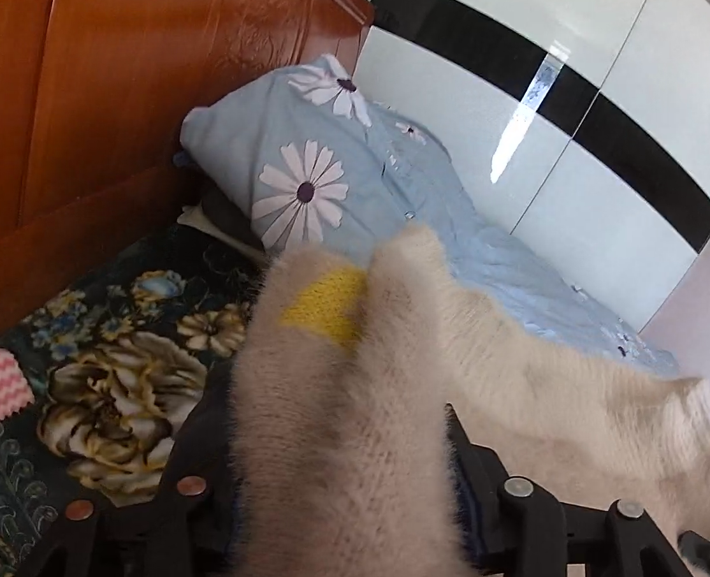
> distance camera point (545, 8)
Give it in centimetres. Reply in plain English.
The camera sees point (545, 8) at a depth of 122.2 cm.
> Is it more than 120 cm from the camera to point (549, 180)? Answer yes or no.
Yes.
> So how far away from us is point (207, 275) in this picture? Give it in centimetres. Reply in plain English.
The estimated depth of point (207, 275) from the camera is 58.7 cm.
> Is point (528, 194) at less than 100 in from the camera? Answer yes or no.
Yes.
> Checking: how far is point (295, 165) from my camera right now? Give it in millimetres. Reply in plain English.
The range from the camera to point (295, 165) is 517 mm.
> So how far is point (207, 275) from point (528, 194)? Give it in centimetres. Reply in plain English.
The distance of point (207, 275) from point (528, 194) is about 149.7 cm.
